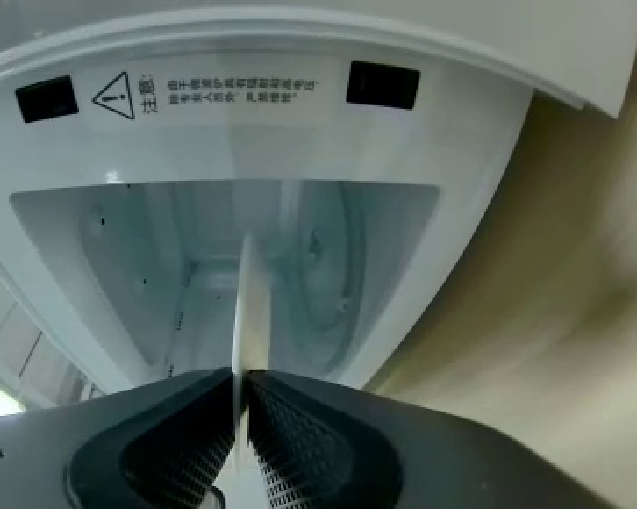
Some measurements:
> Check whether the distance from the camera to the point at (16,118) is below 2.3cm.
no
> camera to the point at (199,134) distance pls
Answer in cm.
7.2
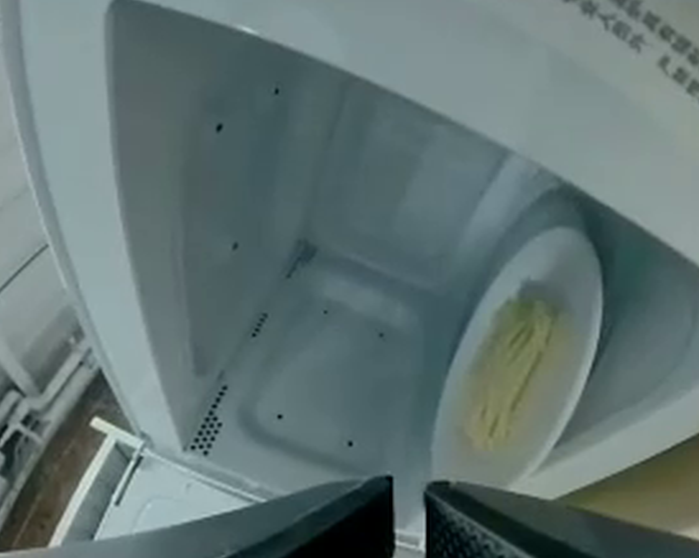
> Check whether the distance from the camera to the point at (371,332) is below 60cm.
yes
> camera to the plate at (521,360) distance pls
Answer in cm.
16.3
